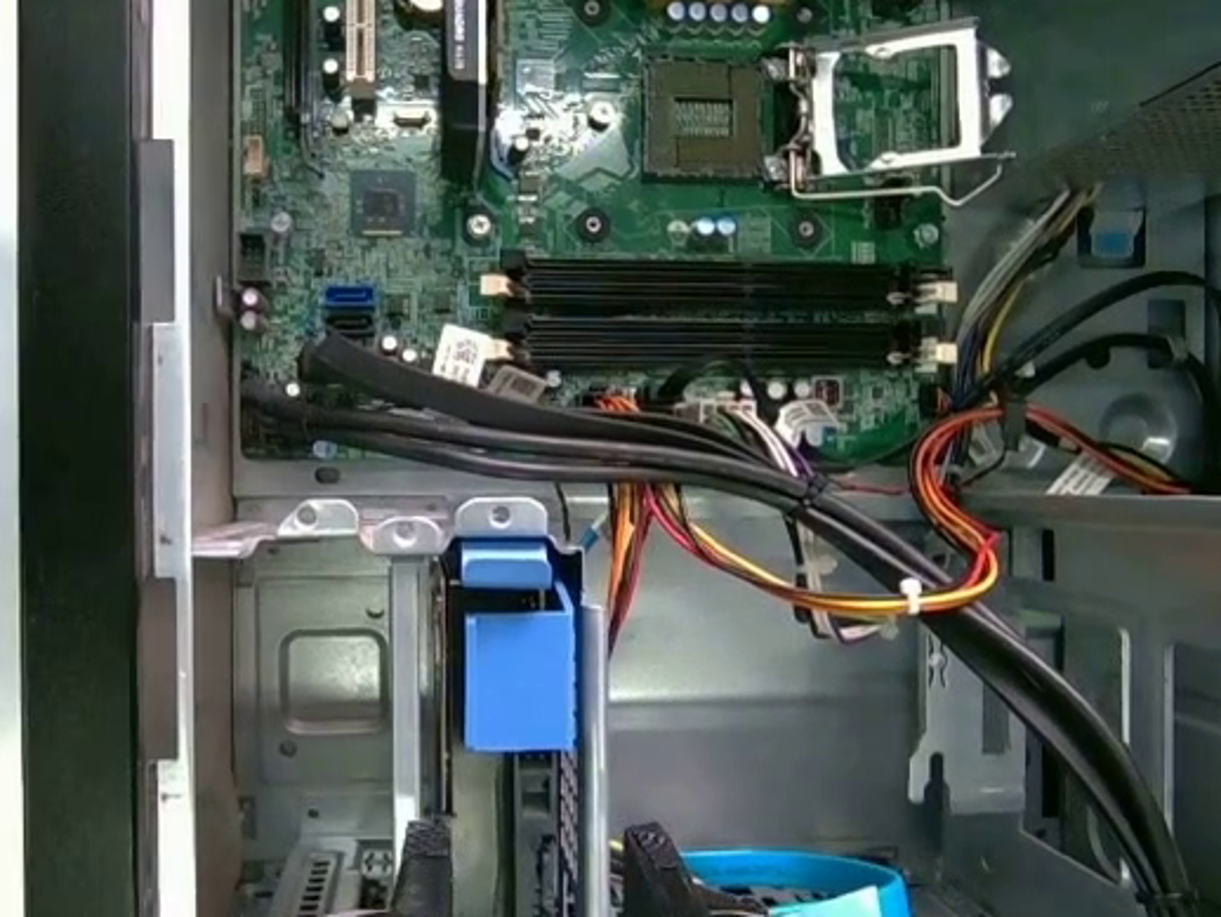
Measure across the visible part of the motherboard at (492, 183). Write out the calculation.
Physical size: about 22.7 cm
Opposite edges: (239, 183), (906, 183)
Apparent size = 906 - 239 = 667 px
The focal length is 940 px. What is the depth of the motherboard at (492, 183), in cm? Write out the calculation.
Depth = focal length * physical size / apparent size = 940 * 22.7 / 667 = 32.0 cm
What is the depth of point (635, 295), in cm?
31.3
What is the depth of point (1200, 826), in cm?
21.9
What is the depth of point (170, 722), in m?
0.162
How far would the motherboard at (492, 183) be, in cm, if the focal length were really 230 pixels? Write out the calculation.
Depth = focal length * physical size / apparent size = 230 * 22.7 / 667 = 7.8 cm
